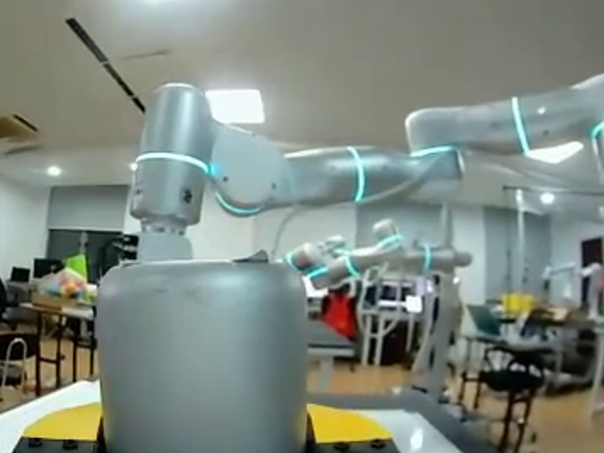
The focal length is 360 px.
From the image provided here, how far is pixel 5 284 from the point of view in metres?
4.17

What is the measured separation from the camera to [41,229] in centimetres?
495.1

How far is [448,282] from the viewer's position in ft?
6.77

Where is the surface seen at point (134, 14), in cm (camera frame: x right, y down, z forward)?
(-99.1, -143.3, 187.7)

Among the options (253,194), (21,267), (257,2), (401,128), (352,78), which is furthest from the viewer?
(21,267)

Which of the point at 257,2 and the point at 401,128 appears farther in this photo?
the point at 401,128

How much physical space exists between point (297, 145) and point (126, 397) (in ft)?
13.63

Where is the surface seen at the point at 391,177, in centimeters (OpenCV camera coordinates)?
(15.7, -8.5, 61.2)

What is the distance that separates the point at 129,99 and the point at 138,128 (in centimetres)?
63.8

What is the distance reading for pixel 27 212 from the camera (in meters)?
4.65

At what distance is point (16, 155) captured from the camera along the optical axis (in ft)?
12.00

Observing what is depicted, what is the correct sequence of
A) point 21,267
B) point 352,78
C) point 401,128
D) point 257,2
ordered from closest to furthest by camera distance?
point 257,2 → point 352,78 → point 401,128 → point 21,267

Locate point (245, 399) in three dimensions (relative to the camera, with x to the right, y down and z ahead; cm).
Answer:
(-1.1, 3.7, 6.9)

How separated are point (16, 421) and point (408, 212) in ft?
18.08

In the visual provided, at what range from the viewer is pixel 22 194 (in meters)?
4.53

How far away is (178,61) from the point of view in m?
2.49

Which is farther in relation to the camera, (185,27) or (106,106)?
(106,106)

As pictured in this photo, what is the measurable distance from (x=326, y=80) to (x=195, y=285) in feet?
9.95

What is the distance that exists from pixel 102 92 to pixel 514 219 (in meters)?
5.35

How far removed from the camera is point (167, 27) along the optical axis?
2.07 metres

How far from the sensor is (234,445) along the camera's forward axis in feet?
0.22

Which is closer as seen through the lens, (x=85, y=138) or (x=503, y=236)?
(x=85, y=138)

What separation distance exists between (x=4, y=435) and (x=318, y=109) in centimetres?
339.1
